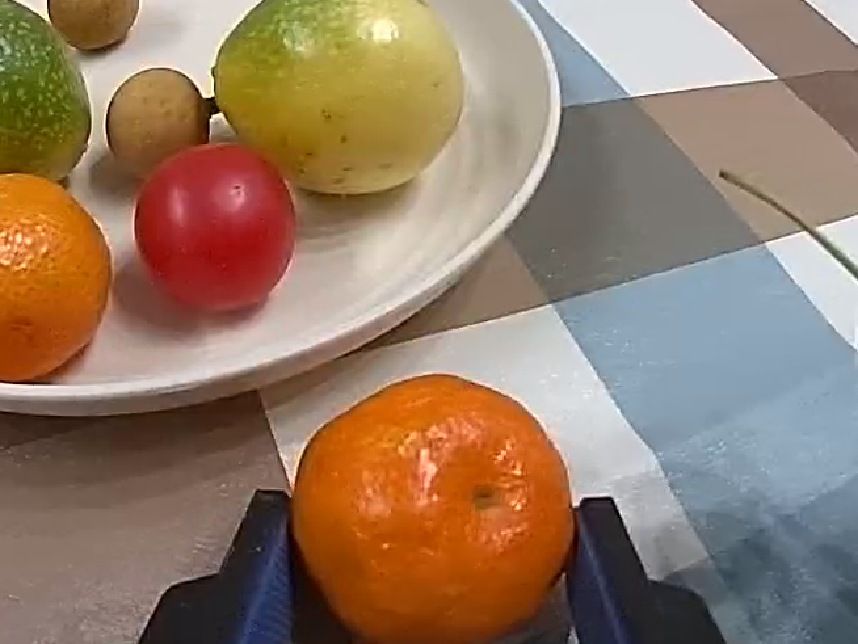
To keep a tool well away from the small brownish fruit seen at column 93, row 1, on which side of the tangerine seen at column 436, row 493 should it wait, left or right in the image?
right
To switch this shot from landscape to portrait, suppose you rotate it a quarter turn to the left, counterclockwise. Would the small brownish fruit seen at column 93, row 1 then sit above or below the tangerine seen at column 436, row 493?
below
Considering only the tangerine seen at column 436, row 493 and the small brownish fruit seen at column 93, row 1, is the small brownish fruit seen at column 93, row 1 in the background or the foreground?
the background
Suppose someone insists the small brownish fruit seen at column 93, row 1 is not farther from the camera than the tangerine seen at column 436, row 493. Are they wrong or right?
wrong
